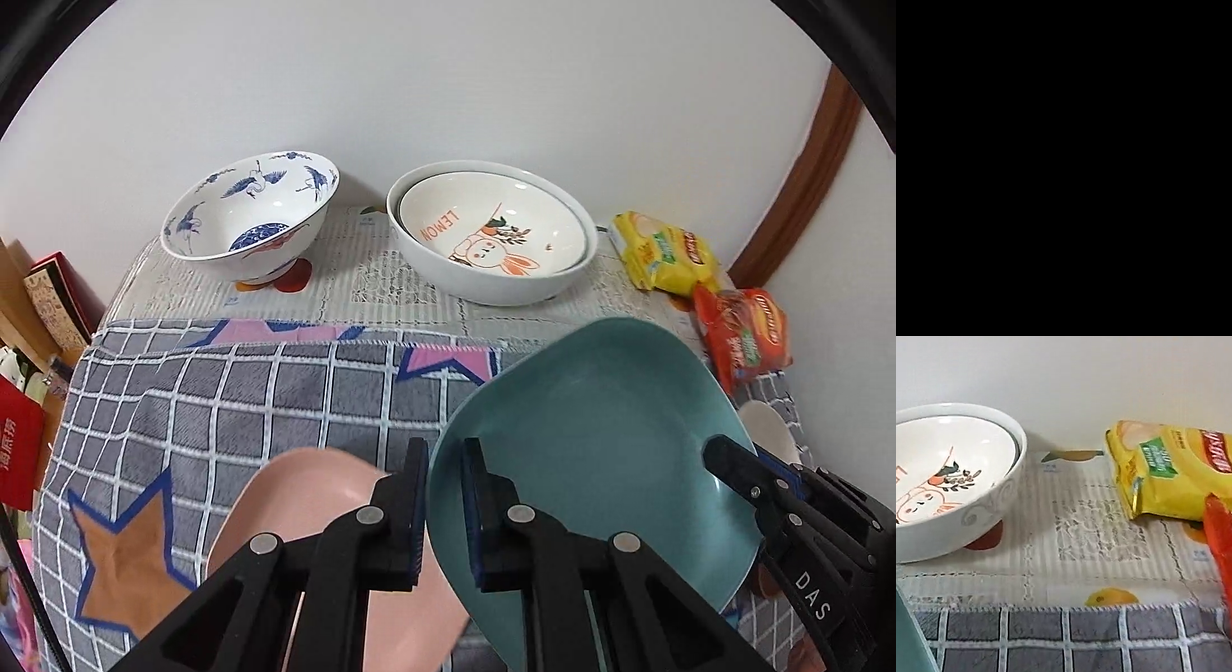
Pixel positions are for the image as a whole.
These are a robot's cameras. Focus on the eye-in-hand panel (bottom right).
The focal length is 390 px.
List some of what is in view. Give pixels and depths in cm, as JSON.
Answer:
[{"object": "yellow snack packet", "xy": [1185, 466], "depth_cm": 33.7}]

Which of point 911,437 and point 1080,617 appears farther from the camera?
point 911,437

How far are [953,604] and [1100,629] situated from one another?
104 mm

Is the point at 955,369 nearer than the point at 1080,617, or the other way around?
the point at 1080,617

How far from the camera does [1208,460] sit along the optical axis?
1.159 ft

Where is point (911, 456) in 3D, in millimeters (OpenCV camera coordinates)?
(-152, -54, 384)

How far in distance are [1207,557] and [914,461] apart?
294 millimetres

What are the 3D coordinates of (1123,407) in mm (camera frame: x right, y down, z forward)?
(68, -107, 422)

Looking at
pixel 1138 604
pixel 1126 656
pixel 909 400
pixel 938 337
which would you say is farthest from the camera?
pixel 909 400

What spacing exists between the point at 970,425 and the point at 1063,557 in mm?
162

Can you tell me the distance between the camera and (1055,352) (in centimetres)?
38.1

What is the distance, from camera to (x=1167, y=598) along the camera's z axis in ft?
0.90

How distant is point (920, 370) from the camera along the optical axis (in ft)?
1.22

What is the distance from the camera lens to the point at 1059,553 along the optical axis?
12.48 inches

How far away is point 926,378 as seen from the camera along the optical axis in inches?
14.89

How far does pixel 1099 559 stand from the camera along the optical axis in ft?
1.03

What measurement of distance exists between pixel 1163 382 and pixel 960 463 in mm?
234

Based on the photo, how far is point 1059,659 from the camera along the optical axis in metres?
0.23
